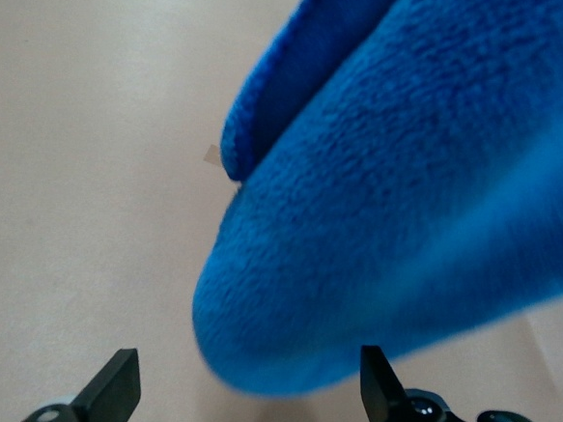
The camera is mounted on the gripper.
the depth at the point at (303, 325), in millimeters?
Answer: I'd estimate 165 millimeters.
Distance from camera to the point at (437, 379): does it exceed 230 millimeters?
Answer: Yep.
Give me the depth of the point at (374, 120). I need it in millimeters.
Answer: The depth is 125 millimeters.
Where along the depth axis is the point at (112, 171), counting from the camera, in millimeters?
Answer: 385 millimeters.
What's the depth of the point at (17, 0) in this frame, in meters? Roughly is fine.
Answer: Close to 0.49 meters.
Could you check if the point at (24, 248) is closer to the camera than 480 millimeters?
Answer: Yep.
